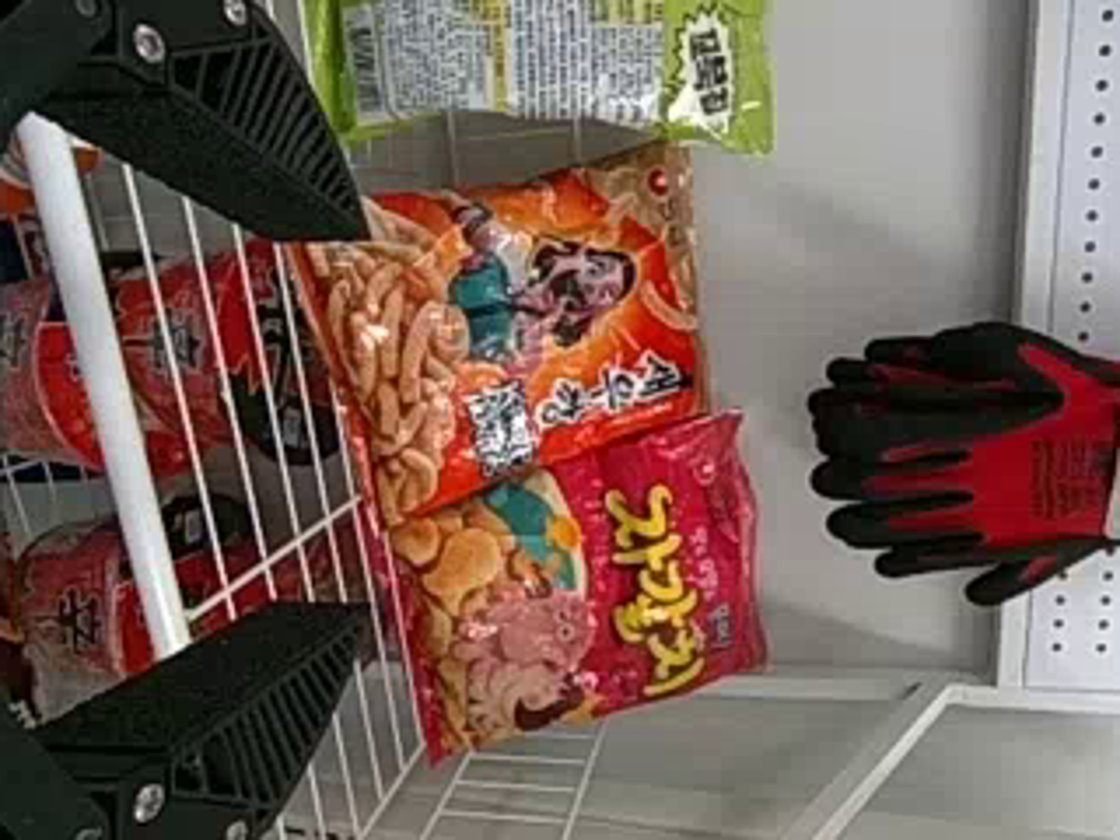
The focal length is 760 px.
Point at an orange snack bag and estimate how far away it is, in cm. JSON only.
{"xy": [505, 327], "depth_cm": 38.1}
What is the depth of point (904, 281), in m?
0.448
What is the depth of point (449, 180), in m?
0.463
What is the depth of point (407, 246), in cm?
36.2
